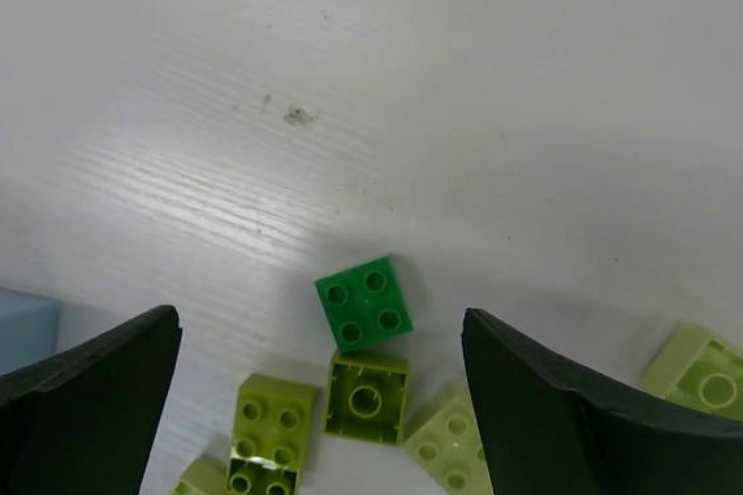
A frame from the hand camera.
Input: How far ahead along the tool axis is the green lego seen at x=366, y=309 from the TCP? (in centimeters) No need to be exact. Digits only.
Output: 3
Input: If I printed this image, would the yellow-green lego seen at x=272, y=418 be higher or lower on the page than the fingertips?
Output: lower
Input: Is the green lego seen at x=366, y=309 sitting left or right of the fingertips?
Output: right
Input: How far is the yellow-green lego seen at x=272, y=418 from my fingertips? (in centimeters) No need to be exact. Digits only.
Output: 8
